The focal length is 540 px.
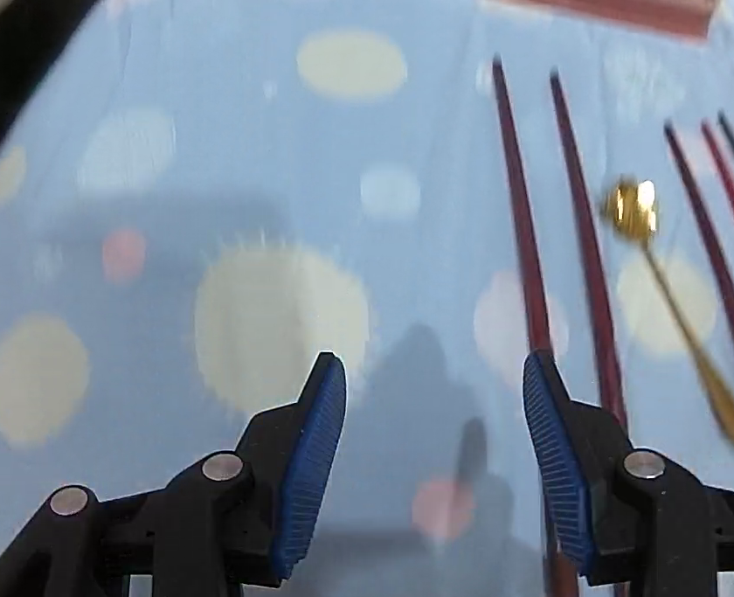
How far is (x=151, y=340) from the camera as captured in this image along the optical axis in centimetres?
17.3

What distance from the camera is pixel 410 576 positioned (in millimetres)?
143

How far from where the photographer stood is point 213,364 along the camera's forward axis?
171 millimetres

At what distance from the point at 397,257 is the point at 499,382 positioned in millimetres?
57

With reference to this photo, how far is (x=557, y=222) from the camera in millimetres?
201

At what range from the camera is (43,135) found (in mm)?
215

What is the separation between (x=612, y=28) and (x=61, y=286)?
1.045 ft

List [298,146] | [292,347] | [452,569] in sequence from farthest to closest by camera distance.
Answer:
1. [298,146]
2. [292,347]
3. [452,569]

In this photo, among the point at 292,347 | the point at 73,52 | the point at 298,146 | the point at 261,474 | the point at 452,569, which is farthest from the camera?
the point at 73,52

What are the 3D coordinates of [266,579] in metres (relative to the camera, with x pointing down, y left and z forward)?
(0.041, 0.015, 0.070)

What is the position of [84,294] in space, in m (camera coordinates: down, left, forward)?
(0.002, 0.105, 0.179)

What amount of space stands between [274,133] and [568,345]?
144 mm

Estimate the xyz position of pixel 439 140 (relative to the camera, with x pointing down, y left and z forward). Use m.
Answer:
(-0.067, -0.030, 0.219)

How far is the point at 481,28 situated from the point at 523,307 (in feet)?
0.54

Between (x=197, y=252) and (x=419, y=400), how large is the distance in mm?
94

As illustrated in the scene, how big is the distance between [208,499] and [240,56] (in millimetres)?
222

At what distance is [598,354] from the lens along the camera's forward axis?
0.18 metres

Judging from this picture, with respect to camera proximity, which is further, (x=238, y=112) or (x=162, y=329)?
(x=238, y=112)

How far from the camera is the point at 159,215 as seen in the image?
0.643 feet

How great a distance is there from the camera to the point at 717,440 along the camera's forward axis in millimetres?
160

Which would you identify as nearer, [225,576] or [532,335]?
[225,576]

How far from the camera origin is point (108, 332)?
0.569 feet
